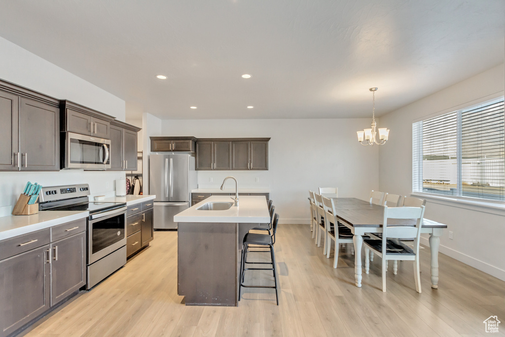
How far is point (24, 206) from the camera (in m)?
2.27
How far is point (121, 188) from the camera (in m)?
3.88
